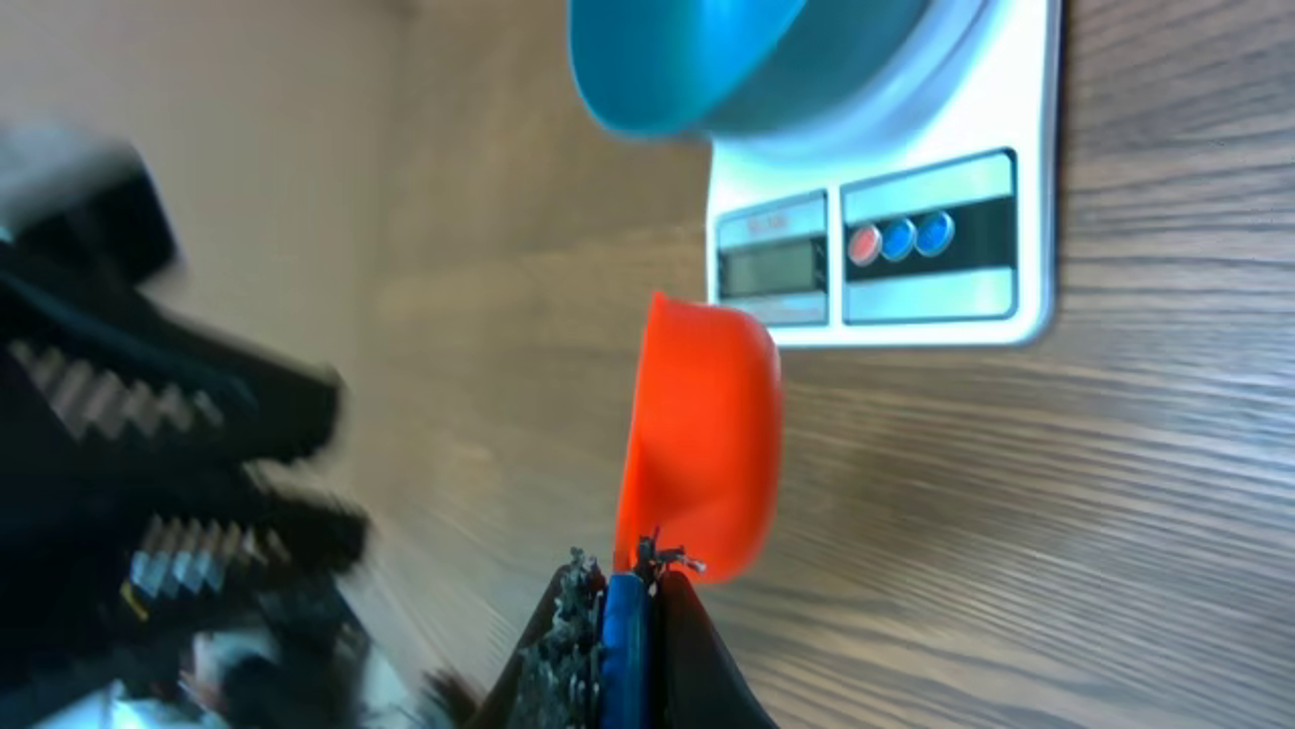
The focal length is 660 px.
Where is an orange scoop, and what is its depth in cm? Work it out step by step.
Pixel: (699, 489)
Endpoints: (690, 553), (725, 311)
Apparent span = √((725 - 690)² + (553 - 311)²) = 245 px
Real span ≈ 4.8 cm
Depth = focal length · real span / apparent span = 660 · 4.8 / 245 = 12.9 cm
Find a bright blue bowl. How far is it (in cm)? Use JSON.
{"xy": [713, 67], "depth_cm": 30.1}
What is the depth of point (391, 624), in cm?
69.3
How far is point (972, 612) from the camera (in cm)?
22.5
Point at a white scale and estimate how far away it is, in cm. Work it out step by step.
Pixel: (883, 221)
Endpoints: (884, 67), (884, 345)
Apparent span = 345 - 67 = 278 px
Real span ≈ 9.9 cm
Depth = focal length · real span / apparent span = 660 · 9.9 / 278 = 23.5 cm
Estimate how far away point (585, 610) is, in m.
0.076
